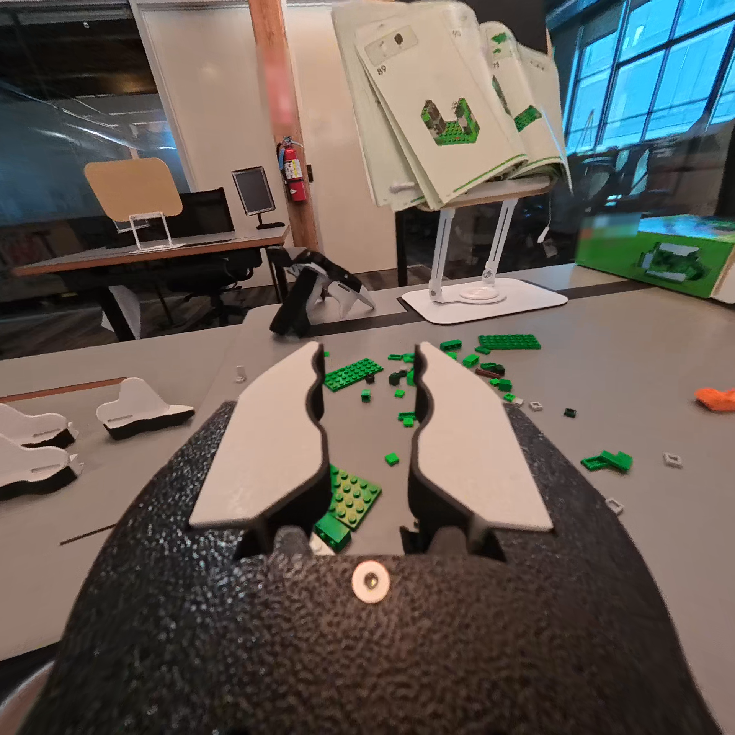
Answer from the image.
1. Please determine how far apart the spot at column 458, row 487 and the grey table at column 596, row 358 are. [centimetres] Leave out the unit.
34.3
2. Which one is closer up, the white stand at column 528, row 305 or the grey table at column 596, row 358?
grey table
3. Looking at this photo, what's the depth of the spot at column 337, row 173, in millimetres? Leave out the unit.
3318
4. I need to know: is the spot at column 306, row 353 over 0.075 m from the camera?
yes
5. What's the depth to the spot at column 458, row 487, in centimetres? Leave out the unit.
6.9
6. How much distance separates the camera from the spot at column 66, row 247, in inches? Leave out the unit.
134.8
